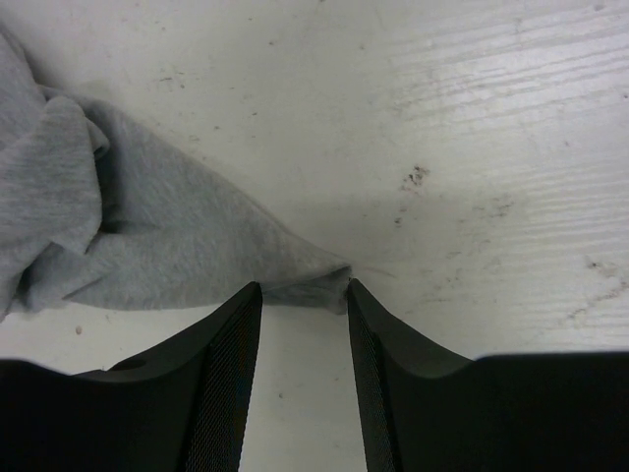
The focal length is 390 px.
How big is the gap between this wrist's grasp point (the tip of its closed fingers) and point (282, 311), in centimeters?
2.9

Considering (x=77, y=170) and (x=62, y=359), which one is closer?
(x=77, y=170)

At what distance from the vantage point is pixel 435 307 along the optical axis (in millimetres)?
152

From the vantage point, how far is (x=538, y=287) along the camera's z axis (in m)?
0.139

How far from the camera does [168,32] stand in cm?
16.5

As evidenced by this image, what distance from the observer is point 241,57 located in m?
0.157

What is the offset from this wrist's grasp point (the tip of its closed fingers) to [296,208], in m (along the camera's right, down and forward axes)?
(-0.003, -0.032, 0.013)

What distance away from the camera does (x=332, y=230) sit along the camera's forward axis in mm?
159

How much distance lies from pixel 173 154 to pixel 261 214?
0.048 m

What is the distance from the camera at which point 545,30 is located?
0.408ft

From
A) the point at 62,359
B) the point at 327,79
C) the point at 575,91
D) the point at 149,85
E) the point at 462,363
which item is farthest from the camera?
the point at 62,359

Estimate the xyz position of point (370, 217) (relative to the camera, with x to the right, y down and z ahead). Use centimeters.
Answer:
(2.1, -0.9, 15.3)

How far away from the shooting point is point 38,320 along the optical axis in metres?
0.223

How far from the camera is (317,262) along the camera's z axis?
0.160 m

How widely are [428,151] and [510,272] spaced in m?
0.054

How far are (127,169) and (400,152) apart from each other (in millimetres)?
121

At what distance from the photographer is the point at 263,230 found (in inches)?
6.46

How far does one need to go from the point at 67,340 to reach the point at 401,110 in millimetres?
217

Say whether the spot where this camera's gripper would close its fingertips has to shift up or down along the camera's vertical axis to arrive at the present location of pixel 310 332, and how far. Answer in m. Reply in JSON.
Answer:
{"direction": "down", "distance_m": 0.022}

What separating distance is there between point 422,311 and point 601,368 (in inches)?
4.87

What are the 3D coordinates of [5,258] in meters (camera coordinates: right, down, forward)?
(-0.142, 0.009, 0.174)

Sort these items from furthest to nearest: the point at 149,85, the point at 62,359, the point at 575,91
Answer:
the point at 62,359 → the point at 149,85 → the point at 575,91

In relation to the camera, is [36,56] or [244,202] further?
[36,56]

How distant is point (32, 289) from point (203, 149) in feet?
0.385

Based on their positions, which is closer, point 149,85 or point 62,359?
point 149,85

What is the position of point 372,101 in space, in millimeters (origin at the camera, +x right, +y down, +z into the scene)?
(21, -52, 145)

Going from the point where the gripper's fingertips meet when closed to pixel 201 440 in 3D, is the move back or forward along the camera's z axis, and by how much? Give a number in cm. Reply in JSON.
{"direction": "back", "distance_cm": 7.6}
